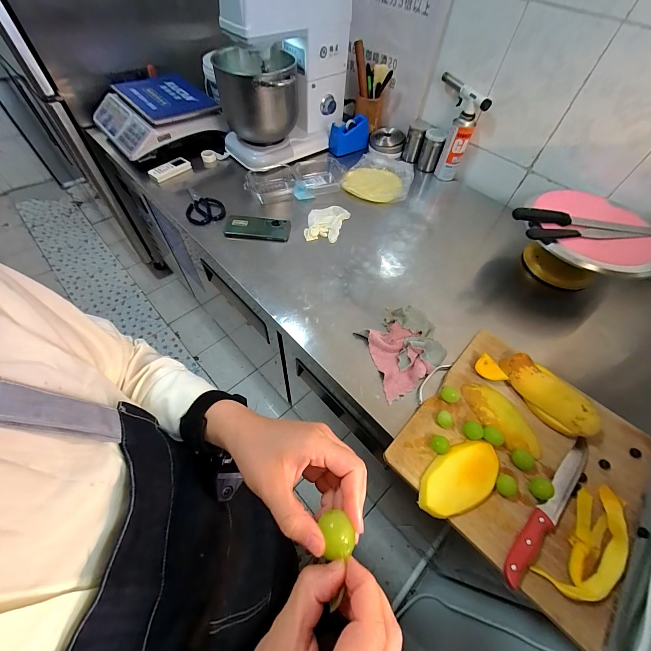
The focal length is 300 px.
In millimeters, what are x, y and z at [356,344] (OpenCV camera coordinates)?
(65, 40, 620)

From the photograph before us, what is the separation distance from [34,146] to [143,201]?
1.47 metres

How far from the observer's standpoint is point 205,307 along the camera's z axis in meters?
1.50

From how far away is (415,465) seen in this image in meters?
0.48

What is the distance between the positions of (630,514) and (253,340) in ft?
4.26

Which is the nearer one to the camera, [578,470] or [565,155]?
[578,470]

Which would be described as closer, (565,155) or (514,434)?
(514,434)

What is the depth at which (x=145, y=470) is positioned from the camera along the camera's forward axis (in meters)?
0.21

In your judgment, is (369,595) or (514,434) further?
(514,434)

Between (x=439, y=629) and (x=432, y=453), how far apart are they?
603mm

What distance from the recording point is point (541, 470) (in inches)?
19.00

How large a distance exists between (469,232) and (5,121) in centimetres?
247.1

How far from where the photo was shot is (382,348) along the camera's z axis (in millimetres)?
603

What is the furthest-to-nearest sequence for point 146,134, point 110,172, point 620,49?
1. point 110,172
2. point 146,134
3. point 620,49

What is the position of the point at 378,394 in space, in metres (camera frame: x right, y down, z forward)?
(0.099, 0.130, 0.559)

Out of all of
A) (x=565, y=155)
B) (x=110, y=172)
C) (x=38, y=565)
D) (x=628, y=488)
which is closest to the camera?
(x=38, y=565)

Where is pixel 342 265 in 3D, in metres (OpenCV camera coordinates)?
(0.042, -0.147, 0.732)

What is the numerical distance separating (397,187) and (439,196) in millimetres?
202

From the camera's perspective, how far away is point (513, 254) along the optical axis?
85.6cm

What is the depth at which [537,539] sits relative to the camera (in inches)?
16.50

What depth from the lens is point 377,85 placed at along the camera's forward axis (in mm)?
954

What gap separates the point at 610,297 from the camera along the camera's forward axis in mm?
830

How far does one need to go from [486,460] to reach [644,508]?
253 mm
